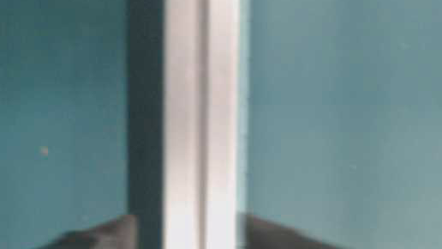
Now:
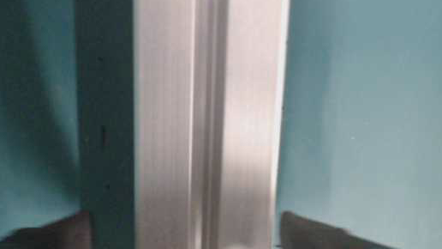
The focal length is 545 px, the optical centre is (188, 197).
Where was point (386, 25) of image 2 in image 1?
[308, 84]
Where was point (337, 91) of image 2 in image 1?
[283, 122]
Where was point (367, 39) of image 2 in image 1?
[298, 92]
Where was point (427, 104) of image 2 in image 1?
[337, 129]
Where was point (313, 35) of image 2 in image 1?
[266, 90]
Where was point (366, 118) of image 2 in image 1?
[301, 138]
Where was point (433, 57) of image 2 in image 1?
[338, 102]
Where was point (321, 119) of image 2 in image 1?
[274, 140]
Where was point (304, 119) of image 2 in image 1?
[264, 140]
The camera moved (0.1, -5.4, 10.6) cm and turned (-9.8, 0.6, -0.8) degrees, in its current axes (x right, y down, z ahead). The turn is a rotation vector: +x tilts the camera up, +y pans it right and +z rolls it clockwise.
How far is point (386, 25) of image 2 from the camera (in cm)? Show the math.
Match in image 1: (308, 84)
Lens distortion: small
Corrected for the turn = (308, 84) rotated by (9.8, -0.6, 0.8) degrees = (310, -16)
Shift in x = 310 - 386 = -76 px
Pixels from centre = 310 - 188 = 122 px
Depth = (focal length × move right - pixels from centre × move ahead) / shift = (545 × 0.1 - 122 × 10.6) / (-76) = (54.5 - 1293.2) / (-76) = -1238.7 / (-76) = 16.3 cm
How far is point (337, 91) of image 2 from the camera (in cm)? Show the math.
Match in image 1: (283, 122)
Lens distortion: small
Corrected for the turn = (283, 122) rotated by (9.8, -0.6, 0.8) degrees = (282, 25)
Shift in y = 25 - 91 = -66 px
Pixels from centre = 25 - 197 = -172 px
Depth = (focal length × move down - pixels from centre × move ahead) / shift = (545 × (-5.4) - (-172) × 10.6) / (-66) = (-2943 - (-1823.2)) / (-66) = -1119.8 / (-66) = 17.0 cm
